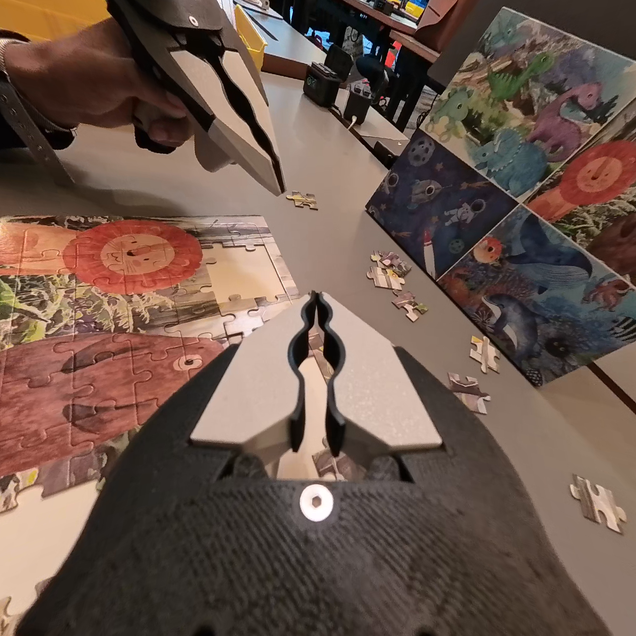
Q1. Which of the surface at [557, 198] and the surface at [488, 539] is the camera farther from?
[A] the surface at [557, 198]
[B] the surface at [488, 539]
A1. A

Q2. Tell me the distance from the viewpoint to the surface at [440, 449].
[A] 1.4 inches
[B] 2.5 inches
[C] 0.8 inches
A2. B

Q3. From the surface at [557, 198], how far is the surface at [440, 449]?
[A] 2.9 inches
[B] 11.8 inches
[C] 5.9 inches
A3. B

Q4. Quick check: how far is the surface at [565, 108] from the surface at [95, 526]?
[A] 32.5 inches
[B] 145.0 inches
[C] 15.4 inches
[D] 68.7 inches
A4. C

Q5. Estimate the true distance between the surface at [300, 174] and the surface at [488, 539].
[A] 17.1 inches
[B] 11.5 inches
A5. A

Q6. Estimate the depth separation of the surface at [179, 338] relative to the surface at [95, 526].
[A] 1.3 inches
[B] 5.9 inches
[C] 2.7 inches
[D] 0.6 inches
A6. B

